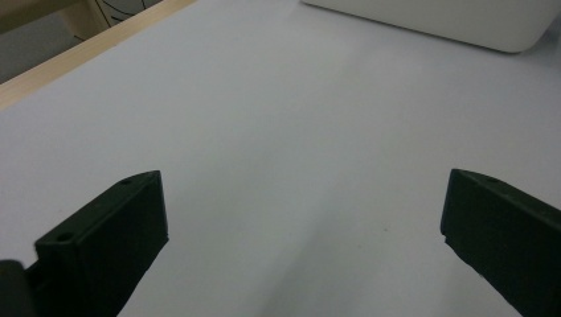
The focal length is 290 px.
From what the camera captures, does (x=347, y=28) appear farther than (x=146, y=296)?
Yes

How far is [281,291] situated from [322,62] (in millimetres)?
223

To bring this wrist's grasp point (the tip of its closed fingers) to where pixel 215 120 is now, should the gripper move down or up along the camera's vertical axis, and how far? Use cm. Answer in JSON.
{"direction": "up", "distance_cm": 4.1}

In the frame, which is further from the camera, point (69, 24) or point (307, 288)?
point (69, 24)

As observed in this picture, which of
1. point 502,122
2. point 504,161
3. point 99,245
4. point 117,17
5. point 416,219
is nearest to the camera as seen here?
point 99,245

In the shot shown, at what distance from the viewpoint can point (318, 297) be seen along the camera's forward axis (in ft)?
0.52

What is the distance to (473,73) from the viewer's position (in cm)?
26.7

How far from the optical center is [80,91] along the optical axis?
0.29m

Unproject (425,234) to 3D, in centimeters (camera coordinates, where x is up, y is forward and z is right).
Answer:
(-4.7, 17.6, 8.9)

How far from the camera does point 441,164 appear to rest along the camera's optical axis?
0.679 feet

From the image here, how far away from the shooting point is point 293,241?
0.18m

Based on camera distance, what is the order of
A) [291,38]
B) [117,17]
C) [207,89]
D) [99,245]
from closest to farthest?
[99,245] → [207,89] → [291,38] → [117,17]

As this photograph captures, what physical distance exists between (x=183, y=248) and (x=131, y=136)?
0.395 feet

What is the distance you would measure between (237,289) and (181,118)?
15.8 centimetres

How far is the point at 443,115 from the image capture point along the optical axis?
0.24m

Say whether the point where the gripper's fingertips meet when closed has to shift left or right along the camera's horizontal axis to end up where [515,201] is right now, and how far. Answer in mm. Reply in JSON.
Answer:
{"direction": "right", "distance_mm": 48}

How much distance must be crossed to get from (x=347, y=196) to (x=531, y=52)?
25.5 cm

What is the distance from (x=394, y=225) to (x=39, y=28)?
8.196 feet

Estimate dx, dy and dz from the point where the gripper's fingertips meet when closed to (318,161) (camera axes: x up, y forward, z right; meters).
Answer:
(0.005, 0.102, 0.019)

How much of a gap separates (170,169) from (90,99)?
13.6cm

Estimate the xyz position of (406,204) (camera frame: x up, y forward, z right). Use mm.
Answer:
(-30, 189, 83)

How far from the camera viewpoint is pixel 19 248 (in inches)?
7.28

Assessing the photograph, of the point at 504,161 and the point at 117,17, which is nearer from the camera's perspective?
the point at 504,161

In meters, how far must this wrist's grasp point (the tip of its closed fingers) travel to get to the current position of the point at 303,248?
0.08

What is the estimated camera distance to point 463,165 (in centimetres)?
20.5

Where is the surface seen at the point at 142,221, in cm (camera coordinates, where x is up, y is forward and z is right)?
(-1.6, 7.5, -3.6)

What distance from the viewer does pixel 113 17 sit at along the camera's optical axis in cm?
156.6
